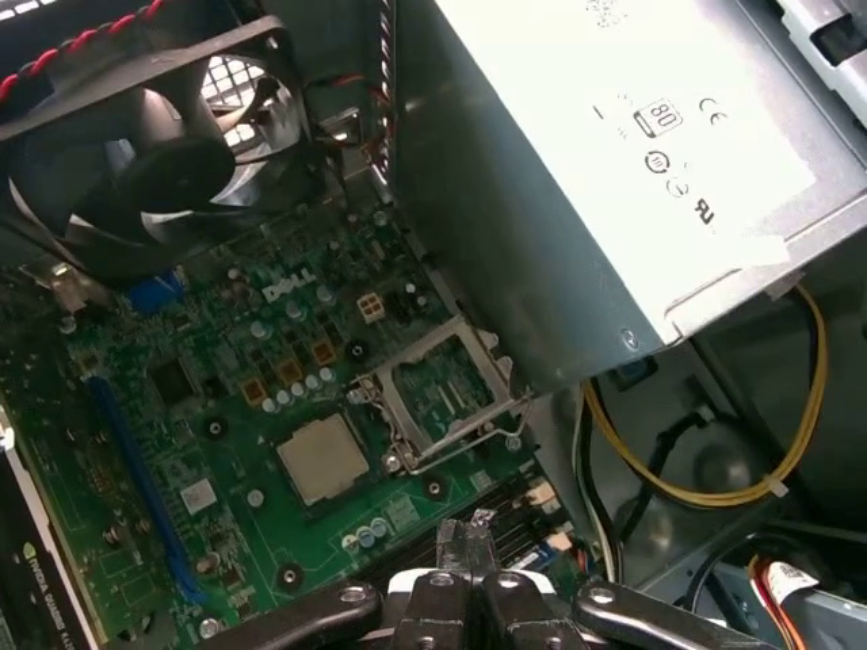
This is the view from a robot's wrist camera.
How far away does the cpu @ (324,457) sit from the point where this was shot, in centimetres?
24.4 centimetres
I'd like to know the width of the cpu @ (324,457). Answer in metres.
0.033 metres
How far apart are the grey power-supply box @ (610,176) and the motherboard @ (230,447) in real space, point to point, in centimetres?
20.2 centimetres
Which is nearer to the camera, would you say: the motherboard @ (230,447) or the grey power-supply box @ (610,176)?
the grey power-supply box
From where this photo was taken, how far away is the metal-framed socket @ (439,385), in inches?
10.4 inches
